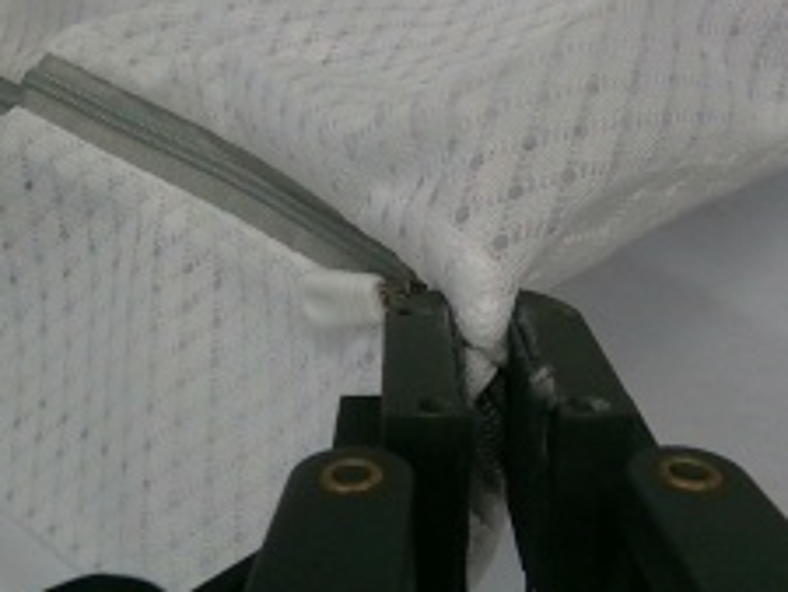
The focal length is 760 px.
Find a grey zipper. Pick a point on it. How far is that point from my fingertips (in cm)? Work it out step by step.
Where the fingertips would meet: at (493, 376), depth ≈ 11.2 cm
Grey zipper: at (159, 141), depth ≈ 15.0 cm
Ahead = object depth − fingertip depth = 15.0 − 11.2 = 3.8 cm
Right of the fingertips ≈ -6.3 cm
Down from the fingertips ≈ -4.4 cm
Total distance = √(ahead² + right² + down²) = √(3.8² + (-6.3)² + (-4.4)²) = 8.6 cm
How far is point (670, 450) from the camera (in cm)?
7.4
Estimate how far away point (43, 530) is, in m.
0.16
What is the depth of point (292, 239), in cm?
13.3
